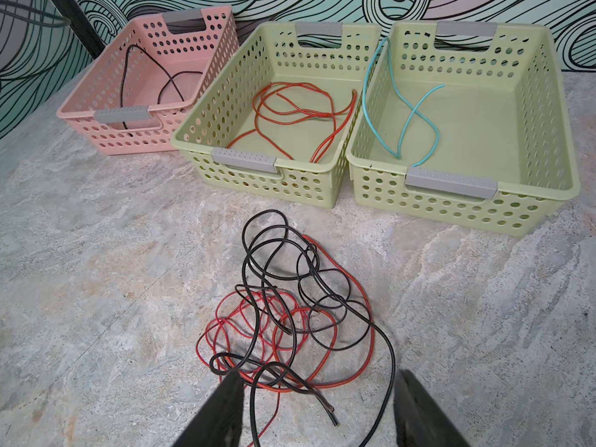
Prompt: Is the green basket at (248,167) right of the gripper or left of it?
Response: Left.

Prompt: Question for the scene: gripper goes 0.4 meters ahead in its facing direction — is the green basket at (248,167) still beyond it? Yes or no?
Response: No.

